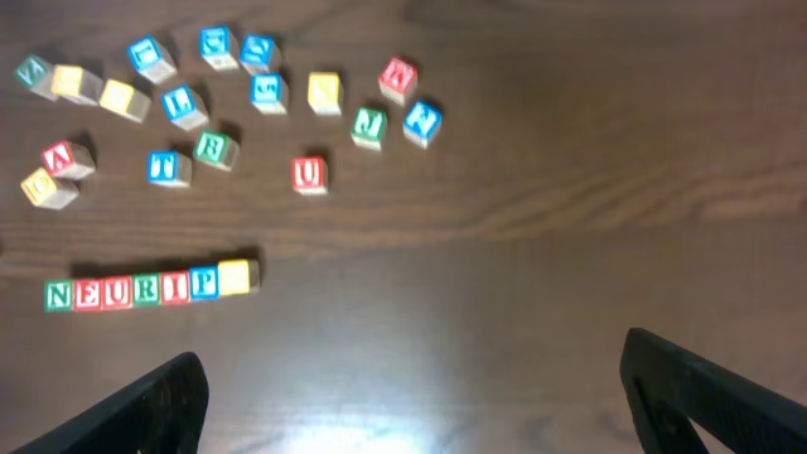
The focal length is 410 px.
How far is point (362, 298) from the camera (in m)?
0.42
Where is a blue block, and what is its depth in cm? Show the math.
Pixel: (203, 273)
Edge pixels: (203, 266), (205, 299)
Size in the image = √((205 − 203)² + (299 − 266)²) = 33 px
Real size ≈ 3.2 cm
Depth = focal length × real size ÷ size in the image = 410 × 3.2 ÷ 33 = 39.8 cm
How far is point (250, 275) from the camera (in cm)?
40.9
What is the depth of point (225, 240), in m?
0.44
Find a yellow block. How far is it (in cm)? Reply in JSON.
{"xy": [38, 184], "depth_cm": 42.3}
